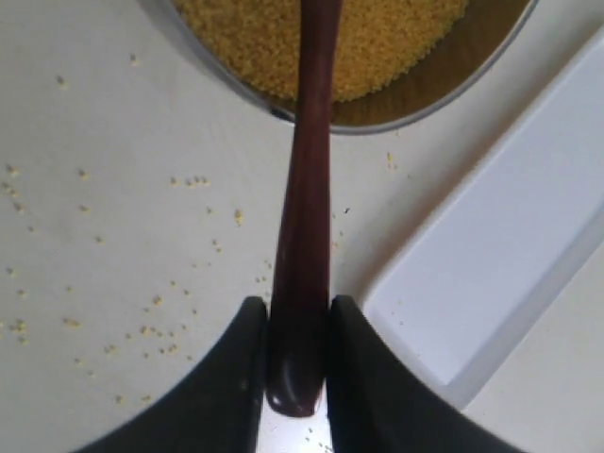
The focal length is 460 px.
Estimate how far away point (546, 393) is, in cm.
49.7
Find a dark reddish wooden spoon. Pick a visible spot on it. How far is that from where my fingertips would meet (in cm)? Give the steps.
Where the fingertips would meet: at (297, 329), depth ~ 12.0 cm
Dark reddish wooden spoon: at (300, 292), depth ~ 10.3 cm
Ahead = object depth - fingertip depth = 10.3 - 12.0 = -1.7 cm
Right of the fingertips ~ 0.1 cm
Down from the fingertips ~ -1.3 cm
Straight-line distance = sqrt(ahead**2 + right**2 + down**2) = sqrt((-1.7)**2 + 0.1**2 + (-1.3)**2) = 2.1 cm
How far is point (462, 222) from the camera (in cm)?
28.7
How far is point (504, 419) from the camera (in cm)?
45.9
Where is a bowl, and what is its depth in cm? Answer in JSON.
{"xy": [483, 33], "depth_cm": 14.9}
